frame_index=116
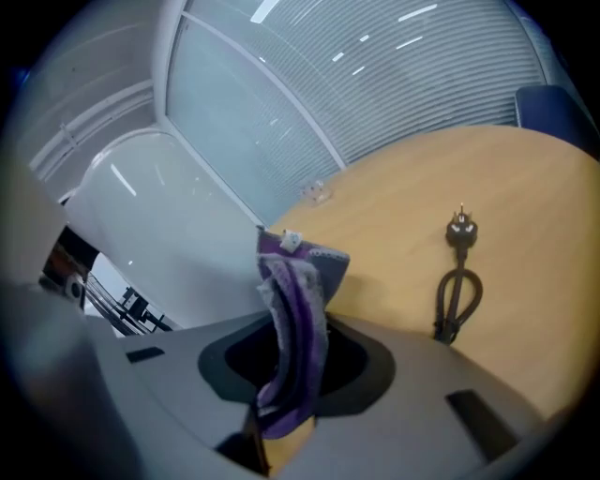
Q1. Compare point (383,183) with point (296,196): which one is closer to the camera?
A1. point (383,183)

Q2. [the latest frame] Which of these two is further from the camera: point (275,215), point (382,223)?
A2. point (275,215)

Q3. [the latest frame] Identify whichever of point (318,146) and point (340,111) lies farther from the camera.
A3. point (318,146)

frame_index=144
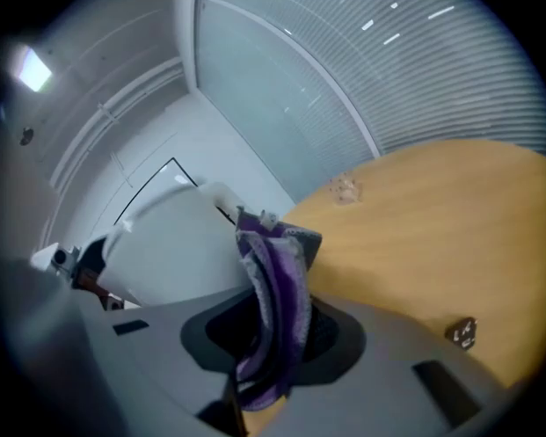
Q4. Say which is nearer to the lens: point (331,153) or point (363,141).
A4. point (363,141)

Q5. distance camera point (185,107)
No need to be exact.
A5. 126 cm

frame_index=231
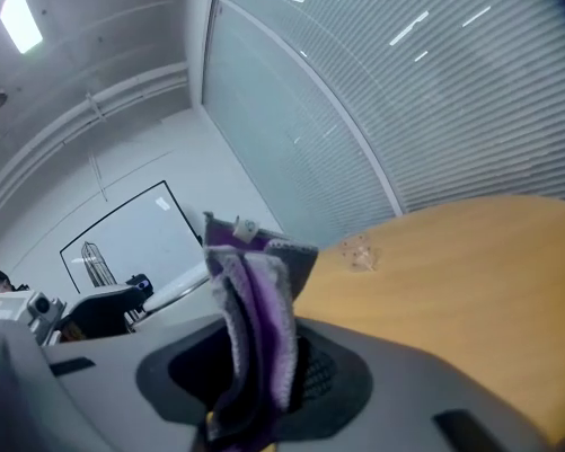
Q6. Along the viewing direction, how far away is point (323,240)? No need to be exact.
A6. 122 cm

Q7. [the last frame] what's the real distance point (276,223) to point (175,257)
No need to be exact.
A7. 98 cm

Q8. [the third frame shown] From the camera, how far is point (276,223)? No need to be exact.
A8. 168 cm

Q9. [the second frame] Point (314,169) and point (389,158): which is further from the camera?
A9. point (314,169)

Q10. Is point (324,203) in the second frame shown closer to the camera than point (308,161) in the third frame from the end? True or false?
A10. true

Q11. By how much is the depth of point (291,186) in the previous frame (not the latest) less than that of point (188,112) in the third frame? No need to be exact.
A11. 26 cm

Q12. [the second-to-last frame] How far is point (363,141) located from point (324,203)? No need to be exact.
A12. 39 cm

